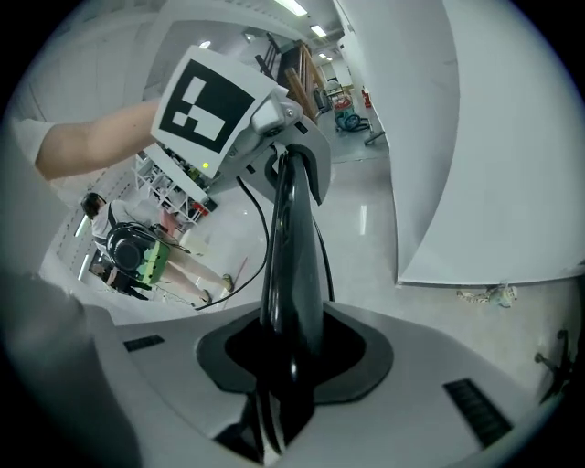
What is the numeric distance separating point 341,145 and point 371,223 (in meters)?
1.083

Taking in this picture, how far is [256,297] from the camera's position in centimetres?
117.6

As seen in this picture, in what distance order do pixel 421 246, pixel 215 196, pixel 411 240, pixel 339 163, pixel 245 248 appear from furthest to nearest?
pixel 215 196 → pixel 245 248 → pixel 339 163 → pixel 411 240 → pixel 421 246

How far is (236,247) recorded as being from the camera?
5.698 ft

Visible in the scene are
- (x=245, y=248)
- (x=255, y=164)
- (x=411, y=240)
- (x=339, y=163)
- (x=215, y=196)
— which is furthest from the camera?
(x=215, y=196)

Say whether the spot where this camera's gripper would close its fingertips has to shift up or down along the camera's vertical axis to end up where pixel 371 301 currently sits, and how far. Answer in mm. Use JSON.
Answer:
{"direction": "down", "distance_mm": 385}

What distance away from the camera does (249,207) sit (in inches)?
85.61

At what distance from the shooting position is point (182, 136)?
0.083m

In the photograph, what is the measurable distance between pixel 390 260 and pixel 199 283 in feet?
7.392

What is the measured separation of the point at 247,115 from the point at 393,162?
1.270 meters

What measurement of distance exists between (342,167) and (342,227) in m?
0.643

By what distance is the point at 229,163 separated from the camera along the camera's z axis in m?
0.140

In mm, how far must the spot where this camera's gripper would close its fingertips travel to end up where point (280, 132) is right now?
157

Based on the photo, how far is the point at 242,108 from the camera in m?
0.083

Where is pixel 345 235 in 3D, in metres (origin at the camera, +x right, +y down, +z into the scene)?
(0.437, 0.024, 1.119)

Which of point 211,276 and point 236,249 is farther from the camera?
point 236,249

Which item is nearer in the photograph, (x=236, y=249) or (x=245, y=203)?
(x=236, y=249)

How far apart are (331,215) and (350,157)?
25.19 inches

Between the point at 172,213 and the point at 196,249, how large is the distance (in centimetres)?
212.7

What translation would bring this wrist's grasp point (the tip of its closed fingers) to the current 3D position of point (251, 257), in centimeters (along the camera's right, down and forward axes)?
(-45.9, 22.3, 138.8)

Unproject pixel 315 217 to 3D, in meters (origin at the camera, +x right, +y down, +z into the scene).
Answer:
(0.224, -0.157, 1.391)

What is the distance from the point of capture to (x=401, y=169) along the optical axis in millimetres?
656

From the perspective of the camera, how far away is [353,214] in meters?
1.200

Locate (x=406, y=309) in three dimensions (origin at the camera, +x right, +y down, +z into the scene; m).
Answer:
(0.673, 0.461, 0.631)

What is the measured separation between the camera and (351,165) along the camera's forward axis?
4.122 ft

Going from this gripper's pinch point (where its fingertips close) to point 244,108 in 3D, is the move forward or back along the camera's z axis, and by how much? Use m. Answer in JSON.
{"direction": "back", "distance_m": 0.024}
